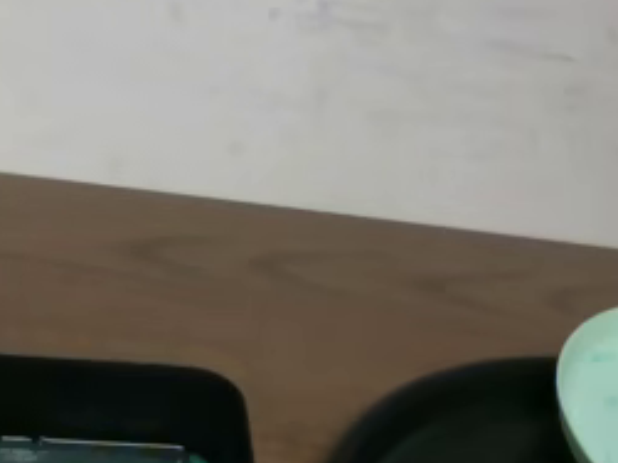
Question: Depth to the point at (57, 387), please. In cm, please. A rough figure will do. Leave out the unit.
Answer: 33

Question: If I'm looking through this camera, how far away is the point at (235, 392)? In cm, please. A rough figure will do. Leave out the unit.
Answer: 33

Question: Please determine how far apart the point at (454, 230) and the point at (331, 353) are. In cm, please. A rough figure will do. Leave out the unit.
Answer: 23

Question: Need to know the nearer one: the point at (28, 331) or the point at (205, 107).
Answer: point at (28, 331)

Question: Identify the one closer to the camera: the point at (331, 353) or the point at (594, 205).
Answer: point at (331, 353)

